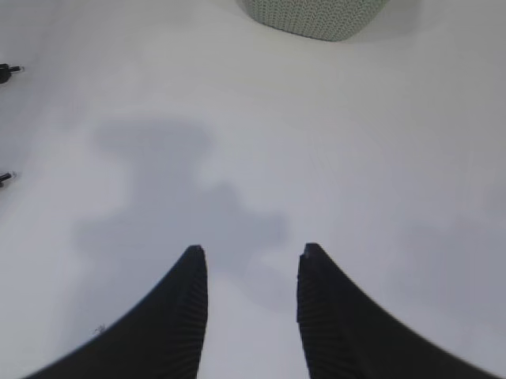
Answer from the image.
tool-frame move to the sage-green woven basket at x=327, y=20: 7.5 centimetres right, then 5.5 centimetres up, then 27.6 centimetres forward
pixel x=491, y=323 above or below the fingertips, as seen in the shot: below
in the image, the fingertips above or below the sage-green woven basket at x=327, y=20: below
